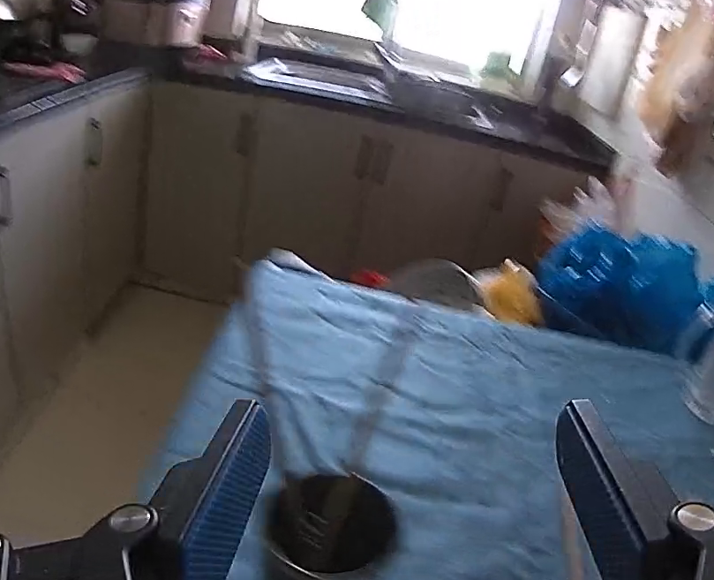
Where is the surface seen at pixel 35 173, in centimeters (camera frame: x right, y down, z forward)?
(-72.4, -24.8, 103.9)

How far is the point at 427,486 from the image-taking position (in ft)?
1.48

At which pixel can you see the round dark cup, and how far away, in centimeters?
(330, 548), 31.0 centimeters

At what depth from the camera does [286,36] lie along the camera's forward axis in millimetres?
2018

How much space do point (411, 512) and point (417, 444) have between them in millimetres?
83

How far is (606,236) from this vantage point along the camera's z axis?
0.97 meters

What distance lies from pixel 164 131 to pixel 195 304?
60.3 centimetres

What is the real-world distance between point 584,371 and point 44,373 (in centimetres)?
129.9

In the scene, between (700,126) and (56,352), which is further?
(56,352)

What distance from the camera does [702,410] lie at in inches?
24.09

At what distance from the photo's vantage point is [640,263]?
0.87m

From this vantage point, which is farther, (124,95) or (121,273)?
(121,273)

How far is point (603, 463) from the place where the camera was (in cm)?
9.4

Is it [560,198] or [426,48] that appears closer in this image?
[560,198]

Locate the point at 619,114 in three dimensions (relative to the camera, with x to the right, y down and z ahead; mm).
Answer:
(823, -557, 1511)

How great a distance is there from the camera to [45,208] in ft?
3.67

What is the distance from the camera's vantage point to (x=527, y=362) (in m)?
0.65

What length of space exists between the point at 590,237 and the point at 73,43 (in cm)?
160.7
